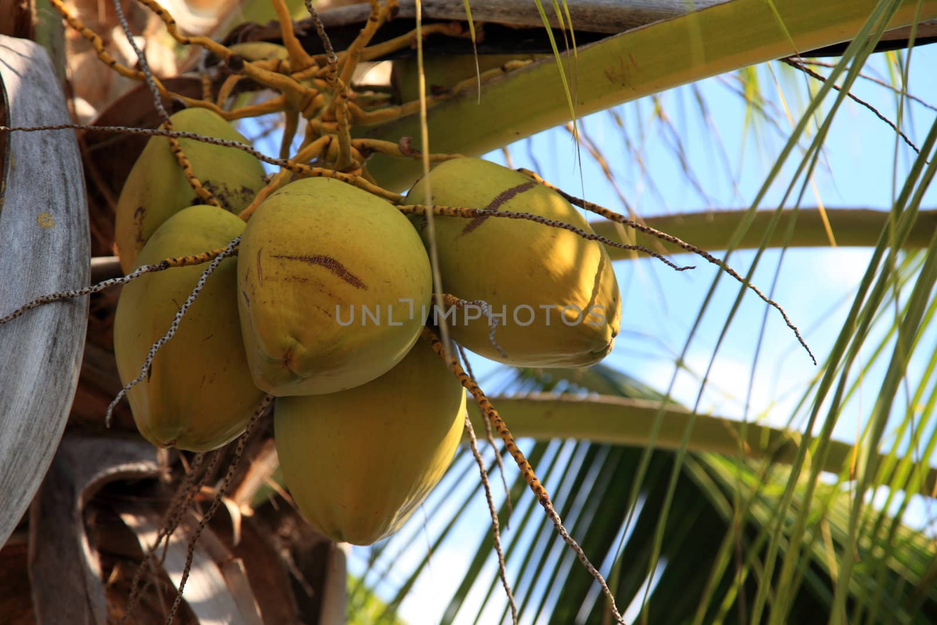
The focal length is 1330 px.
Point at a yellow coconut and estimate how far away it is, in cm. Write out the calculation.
Pixel: (201, 344)
Edges: (185, 209), (190, 449)
Apparent size = sqrt((190 - 185)**2 + (449 - 209)**2) = 240 px
True size ~ 23.1 cm
Distance = focal length * true size / apparent size = 1330 * 23.1 / 240 = 128.0 cm
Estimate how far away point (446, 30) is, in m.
1.556
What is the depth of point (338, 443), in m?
1.282
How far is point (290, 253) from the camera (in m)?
1.165
